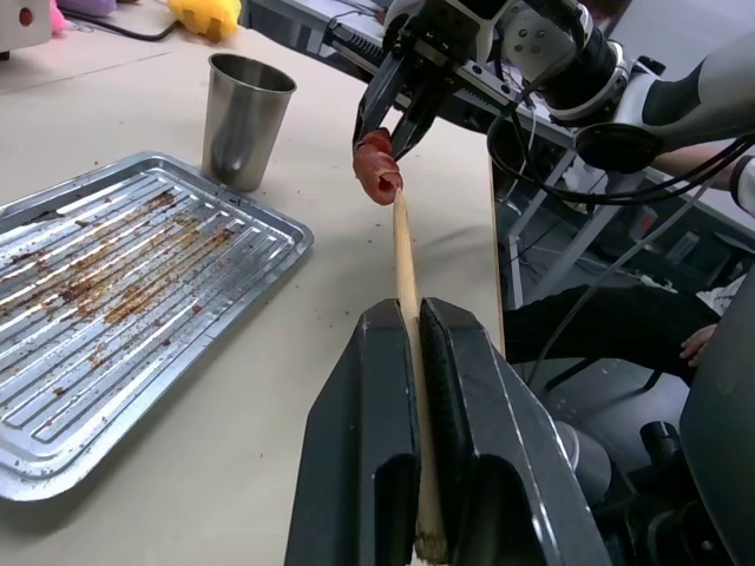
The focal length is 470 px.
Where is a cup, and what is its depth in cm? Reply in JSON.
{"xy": [245, 118], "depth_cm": 32.5}
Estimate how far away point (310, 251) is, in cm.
33.7
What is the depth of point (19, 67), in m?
0.395
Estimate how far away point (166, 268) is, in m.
0.267
